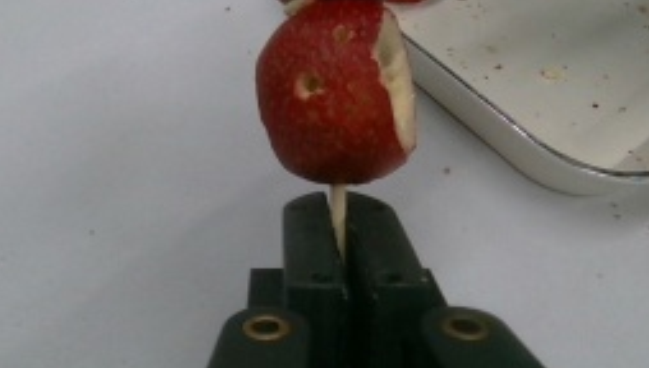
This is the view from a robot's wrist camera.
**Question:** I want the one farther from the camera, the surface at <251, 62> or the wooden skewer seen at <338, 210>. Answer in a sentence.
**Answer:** The surface at <251, 62> lies farther out.

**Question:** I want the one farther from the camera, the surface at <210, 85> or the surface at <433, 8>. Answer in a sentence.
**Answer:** The surface at <433, 8> lies farther out.

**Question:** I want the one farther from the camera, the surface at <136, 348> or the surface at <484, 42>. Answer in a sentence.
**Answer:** The surface at <484, 42> lies farther out.

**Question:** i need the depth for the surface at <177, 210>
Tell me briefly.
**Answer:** About 5.6 in from the camera.

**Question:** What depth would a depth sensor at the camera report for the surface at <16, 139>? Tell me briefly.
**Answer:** About 5.9 in from the camera.

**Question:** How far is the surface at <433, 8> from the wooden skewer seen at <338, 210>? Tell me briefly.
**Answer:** Close to 5.2 in.

